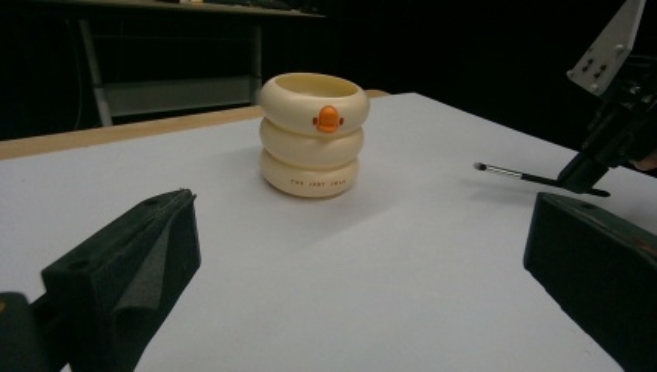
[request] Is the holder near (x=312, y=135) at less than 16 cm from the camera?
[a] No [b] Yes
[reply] a
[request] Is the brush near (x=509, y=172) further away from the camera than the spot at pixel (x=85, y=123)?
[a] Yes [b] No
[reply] b
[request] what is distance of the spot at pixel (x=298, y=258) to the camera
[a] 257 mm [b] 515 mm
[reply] a
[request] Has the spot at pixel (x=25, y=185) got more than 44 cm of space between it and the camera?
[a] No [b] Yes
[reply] a
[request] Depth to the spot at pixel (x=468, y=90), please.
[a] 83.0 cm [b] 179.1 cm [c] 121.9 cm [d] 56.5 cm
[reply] c
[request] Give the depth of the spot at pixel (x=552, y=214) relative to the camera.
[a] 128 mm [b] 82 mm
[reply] b
